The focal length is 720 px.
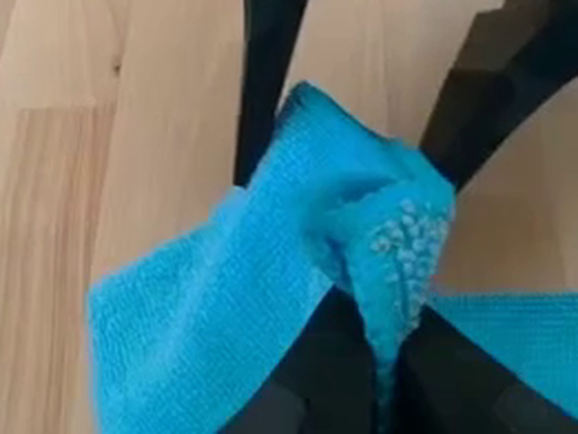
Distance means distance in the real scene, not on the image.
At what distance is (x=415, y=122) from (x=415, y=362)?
0.551ft

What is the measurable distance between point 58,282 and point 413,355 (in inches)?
6.68

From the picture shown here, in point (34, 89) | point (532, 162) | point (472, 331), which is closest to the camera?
point (472, 331)

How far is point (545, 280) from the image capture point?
0.21 meters

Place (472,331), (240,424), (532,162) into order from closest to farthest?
(240,424) < (472,331) < (532,162)

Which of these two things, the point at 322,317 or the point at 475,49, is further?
the point at 475,49

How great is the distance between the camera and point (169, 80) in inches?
10.12

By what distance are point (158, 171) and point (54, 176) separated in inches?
1.41

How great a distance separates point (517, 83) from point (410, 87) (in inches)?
2.62

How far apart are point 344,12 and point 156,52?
0.07 m

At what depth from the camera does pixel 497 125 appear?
18.4 cm

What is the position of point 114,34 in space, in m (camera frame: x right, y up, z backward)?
(-0.065, 0.069, -0.271)

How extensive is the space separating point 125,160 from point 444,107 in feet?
0.35

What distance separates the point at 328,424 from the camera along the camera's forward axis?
6.5 centimetres

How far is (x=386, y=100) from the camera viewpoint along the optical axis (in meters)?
0.24

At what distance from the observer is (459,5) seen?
258mm

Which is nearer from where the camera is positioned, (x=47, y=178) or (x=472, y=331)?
(x=472, y=331)

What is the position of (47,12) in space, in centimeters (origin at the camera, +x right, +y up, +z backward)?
(-9.3, 8.0, -28.0)

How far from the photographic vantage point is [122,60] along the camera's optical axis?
26.4cm

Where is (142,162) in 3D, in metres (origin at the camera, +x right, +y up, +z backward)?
(-0.048, 0.018, -0.242)

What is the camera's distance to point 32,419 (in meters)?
0.21

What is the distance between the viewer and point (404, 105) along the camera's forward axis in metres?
0.24
